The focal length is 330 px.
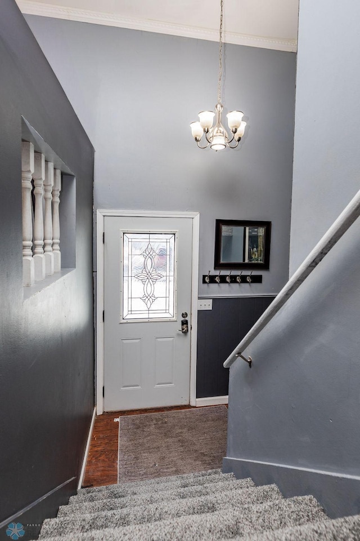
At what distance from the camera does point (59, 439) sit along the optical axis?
1.63m

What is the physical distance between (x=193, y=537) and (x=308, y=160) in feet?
4.77

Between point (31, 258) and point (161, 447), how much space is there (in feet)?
7.65

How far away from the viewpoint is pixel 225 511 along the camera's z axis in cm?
113

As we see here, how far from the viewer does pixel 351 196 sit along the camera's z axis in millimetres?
1172

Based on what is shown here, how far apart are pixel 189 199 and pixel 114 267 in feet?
3.50

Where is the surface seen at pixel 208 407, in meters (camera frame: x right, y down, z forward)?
(0.31, 1.52, 3.61)

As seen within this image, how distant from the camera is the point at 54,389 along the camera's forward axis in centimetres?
155

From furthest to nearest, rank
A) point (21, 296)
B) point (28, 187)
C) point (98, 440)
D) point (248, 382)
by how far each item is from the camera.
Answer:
point (98, 440)
point (248, 382)
point (28, 187)
point (21, 296)

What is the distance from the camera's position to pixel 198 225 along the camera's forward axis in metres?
3.48

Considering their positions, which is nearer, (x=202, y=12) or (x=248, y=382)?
(x=248, y=382)

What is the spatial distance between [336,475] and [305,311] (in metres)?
0.57

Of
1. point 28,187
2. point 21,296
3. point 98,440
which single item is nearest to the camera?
point 21,296

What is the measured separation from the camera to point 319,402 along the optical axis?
1218mm

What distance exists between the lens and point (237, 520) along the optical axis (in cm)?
101

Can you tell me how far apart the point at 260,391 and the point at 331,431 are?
0.57 meters

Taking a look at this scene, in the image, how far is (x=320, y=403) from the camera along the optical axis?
1.21 meters

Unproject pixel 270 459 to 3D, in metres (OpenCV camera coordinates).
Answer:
(0.43, 0.90, 1.55)

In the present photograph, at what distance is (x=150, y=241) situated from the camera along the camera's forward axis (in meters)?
3.43

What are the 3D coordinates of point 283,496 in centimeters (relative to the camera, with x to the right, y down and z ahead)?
(44, 97, 140)

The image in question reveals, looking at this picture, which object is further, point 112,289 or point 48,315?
point 112,289

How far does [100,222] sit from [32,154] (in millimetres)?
1978

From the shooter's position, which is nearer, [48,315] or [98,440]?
[48,315]
